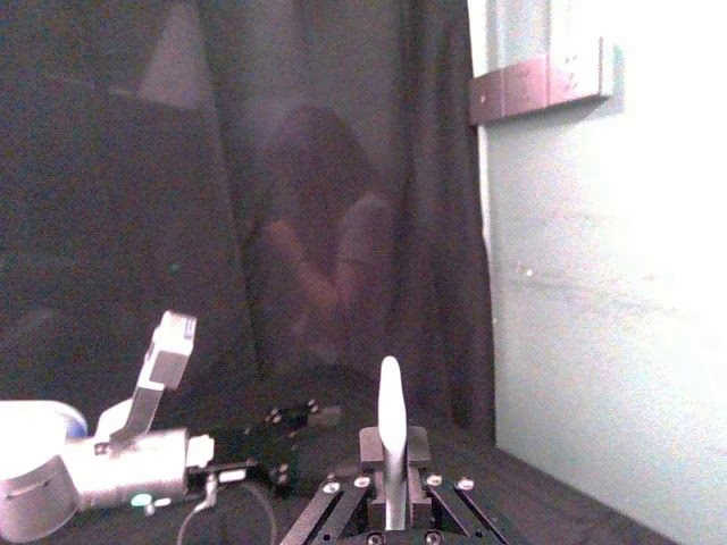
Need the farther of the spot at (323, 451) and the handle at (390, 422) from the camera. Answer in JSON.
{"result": "spot at (323, 451)"}
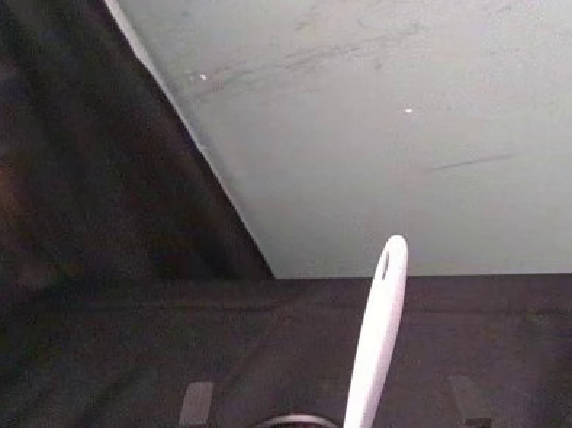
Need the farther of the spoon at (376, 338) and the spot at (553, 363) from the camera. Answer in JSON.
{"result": "spot at (553, 363)"}
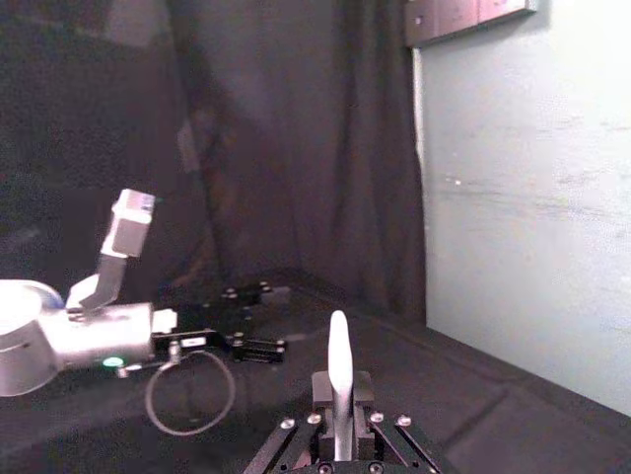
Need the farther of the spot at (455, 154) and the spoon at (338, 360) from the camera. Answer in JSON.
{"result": "spot at (455, 154)"}
